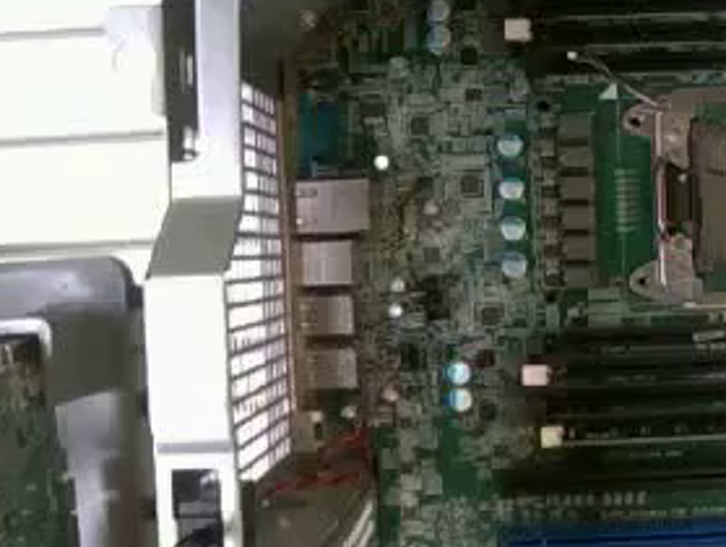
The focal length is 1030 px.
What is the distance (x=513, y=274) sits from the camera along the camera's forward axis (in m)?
0.344

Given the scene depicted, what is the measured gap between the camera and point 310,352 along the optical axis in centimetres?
34.4

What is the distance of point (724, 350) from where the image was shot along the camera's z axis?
1.107ft

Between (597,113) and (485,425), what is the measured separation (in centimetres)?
11.5

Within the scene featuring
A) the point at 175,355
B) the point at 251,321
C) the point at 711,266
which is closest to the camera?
the point at 175,355

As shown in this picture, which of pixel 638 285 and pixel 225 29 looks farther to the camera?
pixel 638 285

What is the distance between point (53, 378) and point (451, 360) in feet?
0.433

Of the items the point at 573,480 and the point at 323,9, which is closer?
the point at 323,9

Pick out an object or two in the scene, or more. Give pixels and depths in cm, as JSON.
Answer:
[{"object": "motherboard", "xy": [474, 285], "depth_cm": 35.3}]

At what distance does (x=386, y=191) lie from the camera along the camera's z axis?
1.170 ft

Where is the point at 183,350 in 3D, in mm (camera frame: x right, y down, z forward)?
(-35, 15, 213)

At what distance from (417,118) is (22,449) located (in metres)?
0.165

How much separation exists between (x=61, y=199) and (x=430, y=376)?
0.154 meters

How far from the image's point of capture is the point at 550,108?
34.7cm

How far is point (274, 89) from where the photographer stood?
0.320 metres

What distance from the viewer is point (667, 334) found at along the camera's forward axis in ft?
1.116

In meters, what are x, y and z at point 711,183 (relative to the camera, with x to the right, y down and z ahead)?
(0.119, -0.031, 0.337)

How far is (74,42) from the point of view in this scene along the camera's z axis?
39.7 cm
